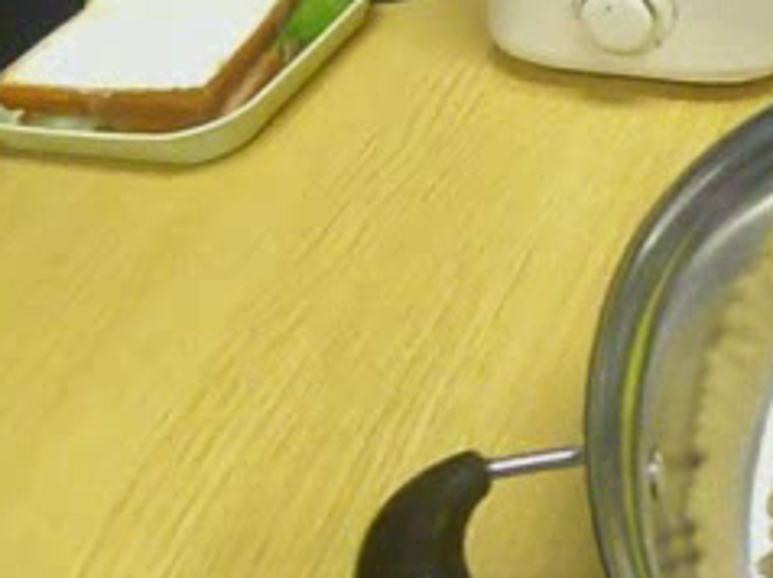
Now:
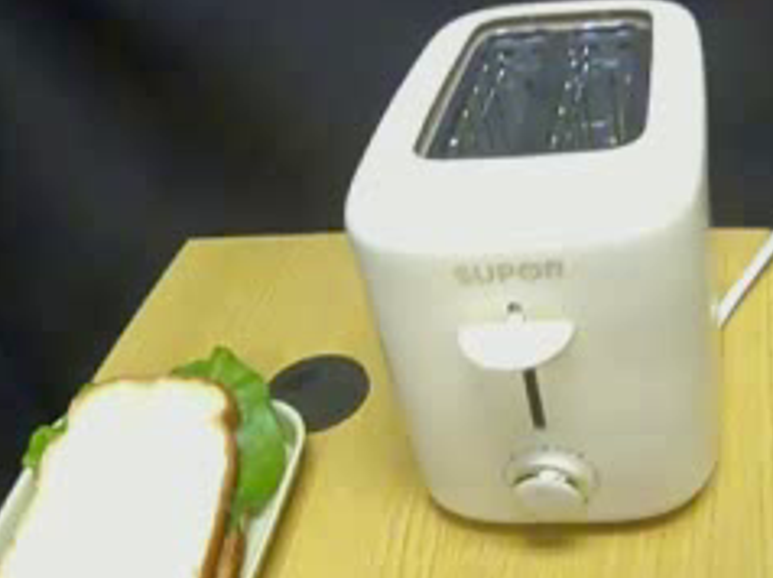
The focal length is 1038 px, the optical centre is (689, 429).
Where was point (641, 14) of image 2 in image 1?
out of view
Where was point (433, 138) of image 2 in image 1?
out of view
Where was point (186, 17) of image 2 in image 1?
out of view
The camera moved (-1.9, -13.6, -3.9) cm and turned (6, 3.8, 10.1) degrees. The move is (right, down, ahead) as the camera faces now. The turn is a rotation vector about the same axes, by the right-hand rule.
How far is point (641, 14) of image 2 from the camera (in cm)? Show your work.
In image 1: out of view, so can't triangulate
Depth by eye: about 42.9 cm
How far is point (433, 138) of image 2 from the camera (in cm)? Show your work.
In image 1: out of view, so can't triangulate
Depth by eye: about 34.9 cm
